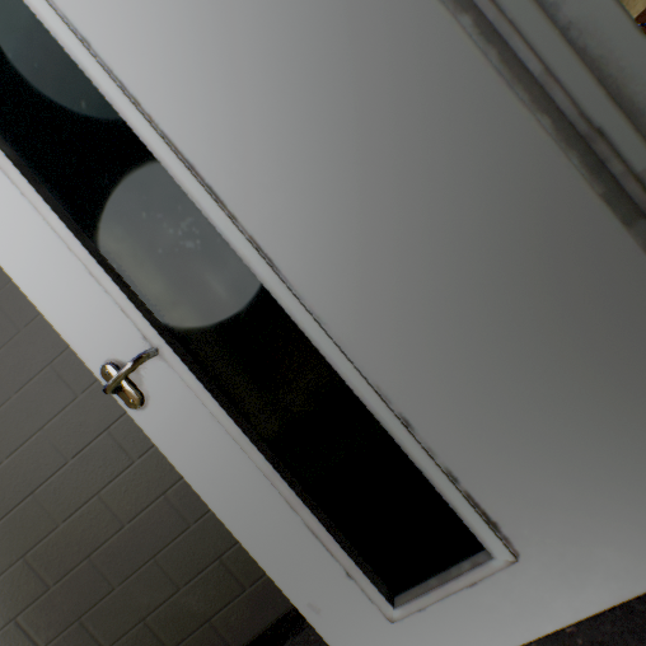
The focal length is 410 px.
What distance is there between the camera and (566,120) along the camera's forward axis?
0.75 metres

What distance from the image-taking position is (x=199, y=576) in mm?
1535

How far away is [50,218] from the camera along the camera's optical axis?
848 millimetres

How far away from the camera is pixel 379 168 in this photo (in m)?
0.73

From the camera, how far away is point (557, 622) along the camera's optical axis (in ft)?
2.68

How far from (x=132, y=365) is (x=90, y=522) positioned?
1.15 metres

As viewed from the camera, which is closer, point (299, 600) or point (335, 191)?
point (335, 191)

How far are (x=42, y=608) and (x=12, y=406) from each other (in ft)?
2.70

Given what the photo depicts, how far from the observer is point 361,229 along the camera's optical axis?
0.75 m

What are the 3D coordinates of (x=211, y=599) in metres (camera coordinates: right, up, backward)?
(-0.44, -1.10, -1.54)

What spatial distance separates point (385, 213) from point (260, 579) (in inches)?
58.6

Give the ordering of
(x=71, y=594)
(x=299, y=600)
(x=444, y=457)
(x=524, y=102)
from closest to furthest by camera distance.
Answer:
(x=524, y=102), (x=444, y=457), (x=299, y=600), (x=71, y=594)

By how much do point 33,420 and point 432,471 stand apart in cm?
153

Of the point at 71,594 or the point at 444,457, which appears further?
the point at 71,594

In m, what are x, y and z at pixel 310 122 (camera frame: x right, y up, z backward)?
(-0.02, 0.35, -0.74)

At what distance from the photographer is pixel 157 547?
153cm

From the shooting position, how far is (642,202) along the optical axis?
736mm

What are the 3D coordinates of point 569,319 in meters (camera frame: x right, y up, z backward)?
(0.42, 0.00, -0.72)

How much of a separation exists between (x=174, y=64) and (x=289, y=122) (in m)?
0.24

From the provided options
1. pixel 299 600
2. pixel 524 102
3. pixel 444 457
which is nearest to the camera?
pixel 524 102

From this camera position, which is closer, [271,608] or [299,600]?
[299,600]

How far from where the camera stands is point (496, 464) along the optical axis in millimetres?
785

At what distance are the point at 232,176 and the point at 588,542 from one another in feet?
3.19
